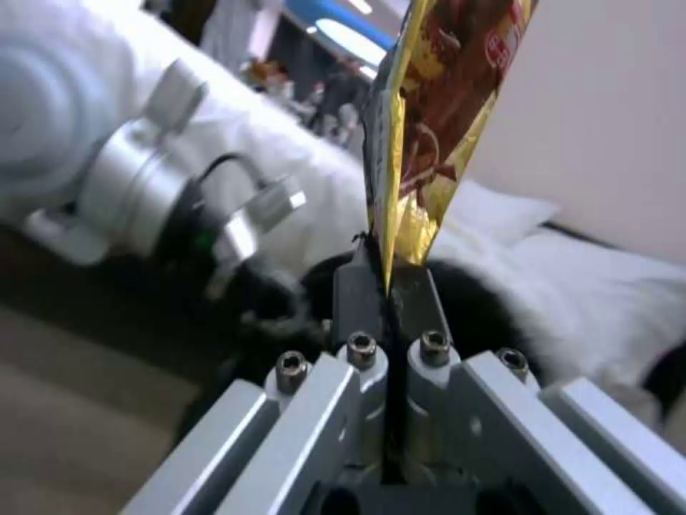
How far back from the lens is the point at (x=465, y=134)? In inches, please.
5.6
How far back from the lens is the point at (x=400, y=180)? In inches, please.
5.4
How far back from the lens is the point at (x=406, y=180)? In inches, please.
5.5
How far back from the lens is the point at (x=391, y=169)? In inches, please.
4.9
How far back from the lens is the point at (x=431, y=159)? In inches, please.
5.6
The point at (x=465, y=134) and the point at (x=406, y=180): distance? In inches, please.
1.1
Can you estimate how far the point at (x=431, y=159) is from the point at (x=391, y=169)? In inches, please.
1.1
